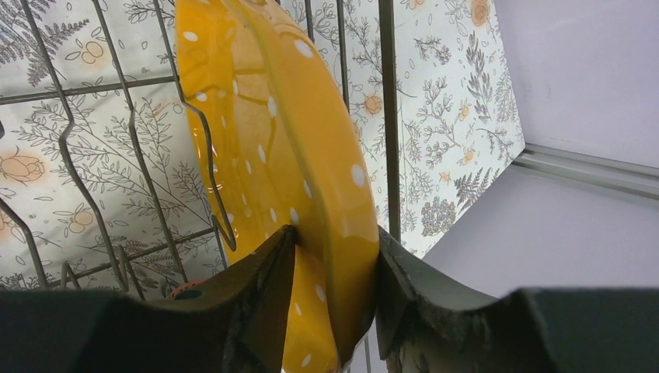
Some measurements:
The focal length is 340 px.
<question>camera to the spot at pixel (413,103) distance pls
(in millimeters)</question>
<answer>It's 345 mm away.</answer>
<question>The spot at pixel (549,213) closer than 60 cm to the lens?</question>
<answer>yep</answer>
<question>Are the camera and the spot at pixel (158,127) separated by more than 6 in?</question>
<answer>yep</answer>
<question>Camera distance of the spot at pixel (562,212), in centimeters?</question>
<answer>Close to 41.1 cm.</answer>
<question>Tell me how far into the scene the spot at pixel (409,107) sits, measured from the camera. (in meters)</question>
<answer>0.343 m, roughly.</answer>
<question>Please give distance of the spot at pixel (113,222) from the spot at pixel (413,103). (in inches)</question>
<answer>Straight line: 11.2 in.</answer>
